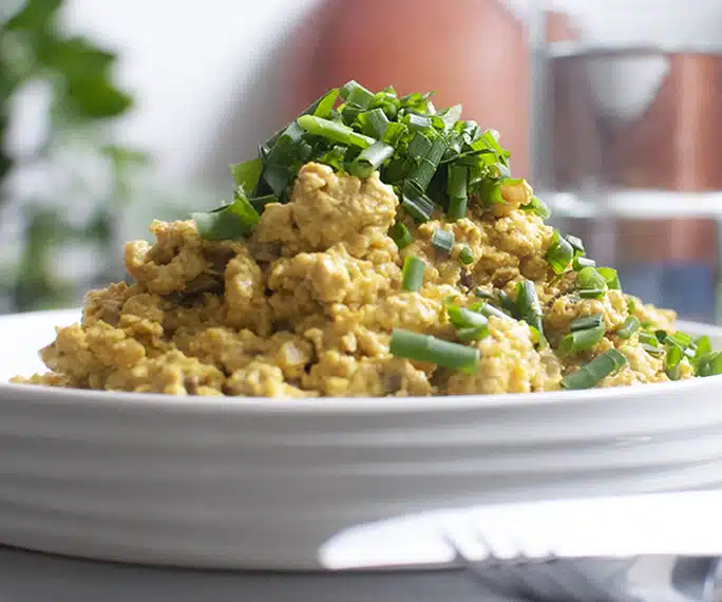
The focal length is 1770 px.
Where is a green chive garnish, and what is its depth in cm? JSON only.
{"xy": [434, 351], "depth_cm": 36.1}
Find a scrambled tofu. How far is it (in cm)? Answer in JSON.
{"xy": [337, 305], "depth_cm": 37.4}
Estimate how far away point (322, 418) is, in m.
0.327
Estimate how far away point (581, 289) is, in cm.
41.1
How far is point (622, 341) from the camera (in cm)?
40.5
